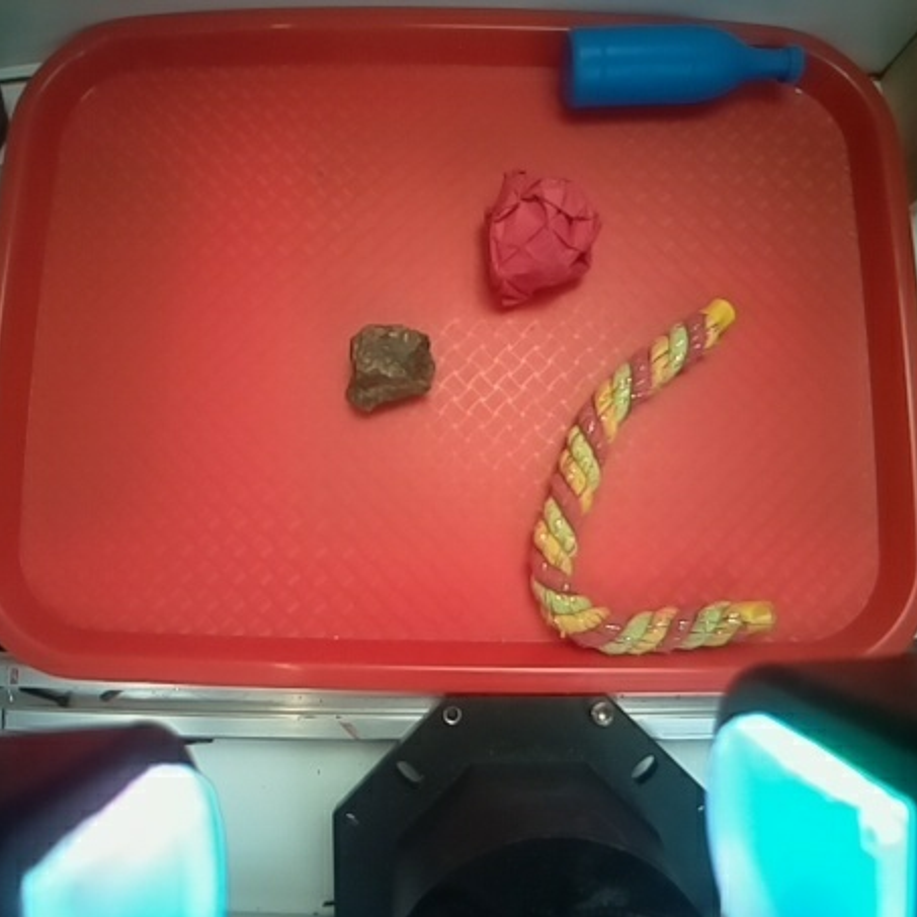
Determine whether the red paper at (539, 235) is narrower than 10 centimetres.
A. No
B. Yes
B

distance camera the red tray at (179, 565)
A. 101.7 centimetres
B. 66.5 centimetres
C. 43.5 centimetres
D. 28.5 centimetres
D

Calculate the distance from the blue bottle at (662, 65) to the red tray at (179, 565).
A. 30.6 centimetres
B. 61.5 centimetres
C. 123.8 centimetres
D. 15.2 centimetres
A

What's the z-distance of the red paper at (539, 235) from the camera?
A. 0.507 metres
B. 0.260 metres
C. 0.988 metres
B

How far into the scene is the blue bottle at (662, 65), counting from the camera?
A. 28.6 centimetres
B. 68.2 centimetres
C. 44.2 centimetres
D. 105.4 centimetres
A

